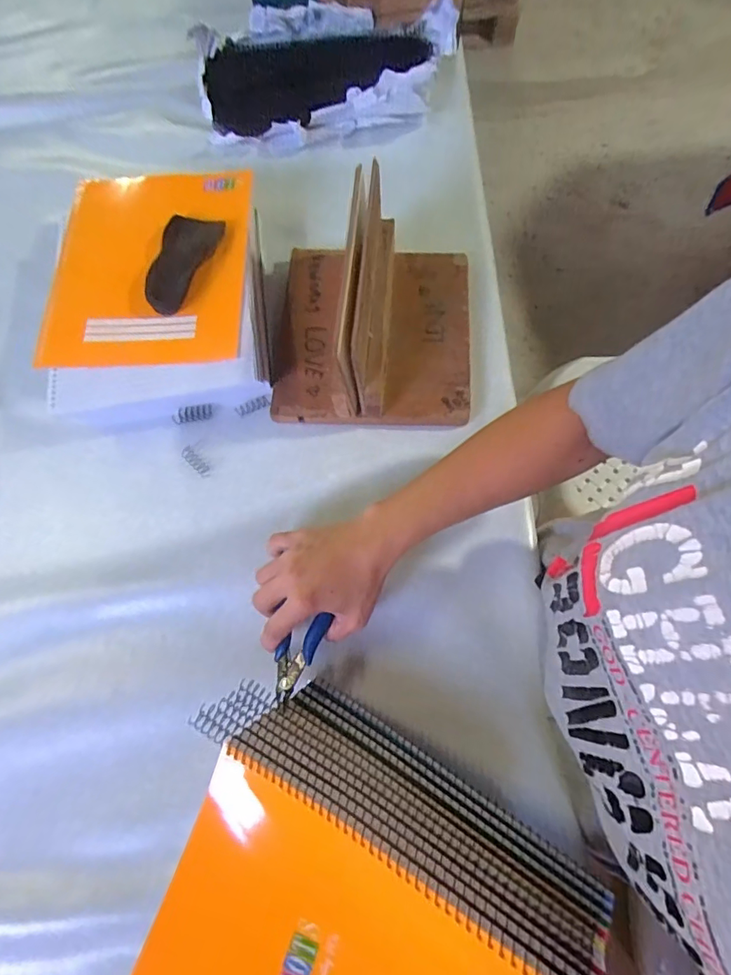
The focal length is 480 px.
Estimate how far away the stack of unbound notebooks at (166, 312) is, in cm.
50.9
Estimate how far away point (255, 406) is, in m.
0.502
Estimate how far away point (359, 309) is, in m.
0.400
